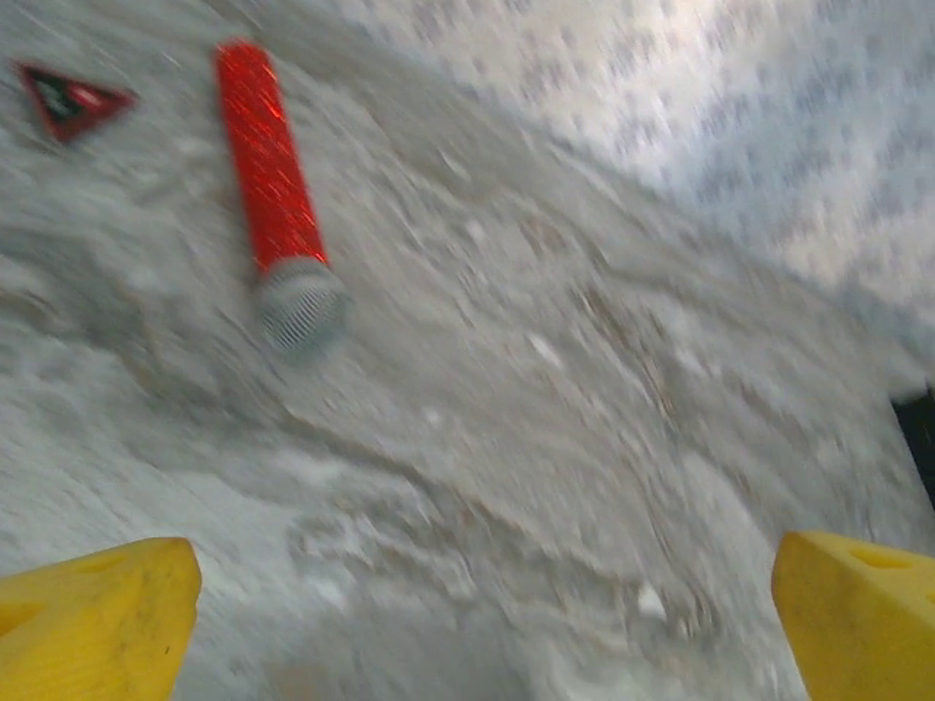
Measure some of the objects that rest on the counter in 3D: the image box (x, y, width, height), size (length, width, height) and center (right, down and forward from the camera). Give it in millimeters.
1. red microphone: [216, 39, 133, 314], [223, 41, 49], [-120, -98, 346] mm

